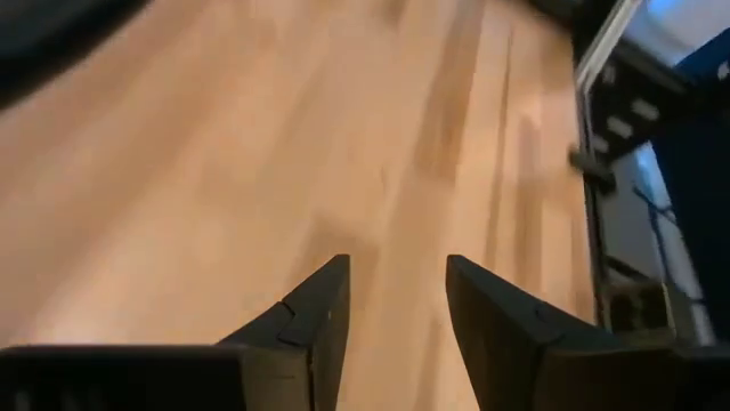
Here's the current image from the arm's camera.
<question>Of pixel 580,113 and pixel 127,322, which has the smaller depth? Reply in plain English.</question>
<answer>Looking at pixel 580,113 and pixel 127,322, what sits nearer the lens is pixel 127,322.</answer>
<question>How far is pixel 580,113 located from pixel 310,293? No need to be exact. Reply in plain English.</question>
<answer>From pixel 580,113 to pixel 310,293 it is 46cm.</answer>
<question>Is pixel 446,313 or is pixel 41,220 the farther one from the camera? Reply in plain English.</question>
<answer>Between pixel 41,220 and pixel 446,313, the one that lies farther from the camera is pixel 446,313.</answer>
<question>Tell which is farther away: pixel 310,293 or pixel 469,202. Reply in plain English.</question>
<answer>Checking pixel 310,293 against pixel 469,202, the farther from the camera turns out to be pixel 469,202.</answer>
<question>What's the z-distance of pixel 248,333 from the camera? No need to be exact. Reply in plain English.</question>
<answer>The estimated depth of pixel 248,333 from the camera is 6cm.</answer>
<question>How far off is pixel 41,220 from pixel 127,322? No need to be exact. Reply in plain English.</question>
<answer>Measured point to point, pixel 127,322 and pixel 41,220 are 7cm apart.</answer>
<question>what is distance between pixel 446,313 and pixel 248,333
No need to be exact. Reply in plain English.</question>
<answer>Straight-line distance, pixel 446,313 to pixel 248,333: 20cm.</answer>
